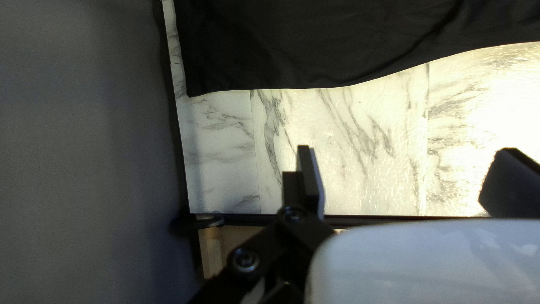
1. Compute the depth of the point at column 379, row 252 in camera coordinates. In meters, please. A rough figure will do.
~0.07 m
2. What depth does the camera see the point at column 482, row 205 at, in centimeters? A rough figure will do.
~15 cm
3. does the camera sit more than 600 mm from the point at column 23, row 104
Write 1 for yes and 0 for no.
0
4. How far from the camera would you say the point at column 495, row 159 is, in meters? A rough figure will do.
~0.14 m
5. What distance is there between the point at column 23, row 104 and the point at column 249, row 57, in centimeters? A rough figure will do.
~34 cm
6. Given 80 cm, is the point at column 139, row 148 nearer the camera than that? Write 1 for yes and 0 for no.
1
